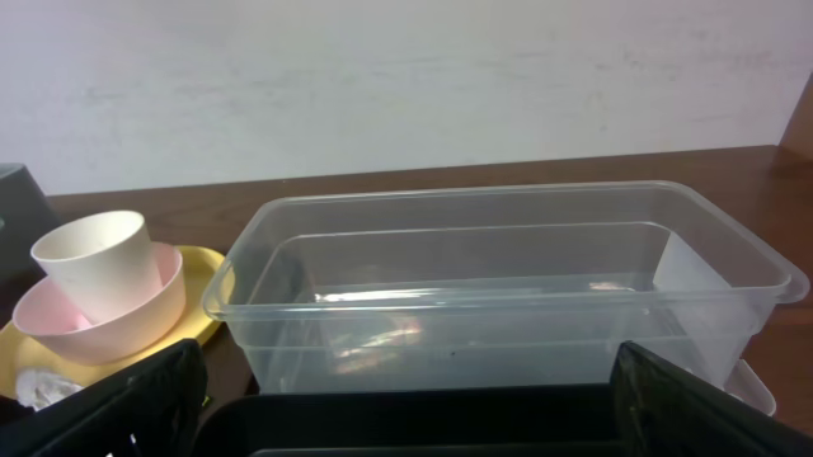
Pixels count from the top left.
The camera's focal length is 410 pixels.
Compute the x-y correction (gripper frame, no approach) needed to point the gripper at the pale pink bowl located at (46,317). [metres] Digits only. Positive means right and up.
-0.276, -0.124
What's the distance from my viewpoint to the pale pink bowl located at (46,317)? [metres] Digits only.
0.315
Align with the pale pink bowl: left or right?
left
